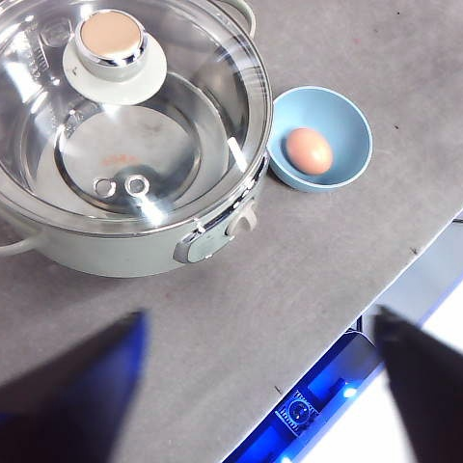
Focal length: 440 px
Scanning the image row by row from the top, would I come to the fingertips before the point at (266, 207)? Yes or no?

No.

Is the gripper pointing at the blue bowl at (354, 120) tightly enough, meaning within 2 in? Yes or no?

No.

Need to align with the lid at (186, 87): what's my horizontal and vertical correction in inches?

Left: 3.0 in and up: 2.1 in.

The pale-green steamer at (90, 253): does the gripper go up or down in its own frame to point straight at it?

Down.

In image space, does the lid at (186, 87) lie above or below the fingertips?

Above.

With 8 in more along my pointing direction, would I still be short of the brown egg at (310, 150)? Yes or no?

Yes.

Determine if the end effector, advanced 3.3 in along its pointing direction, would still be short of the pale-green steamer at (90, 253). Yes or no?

Yes.

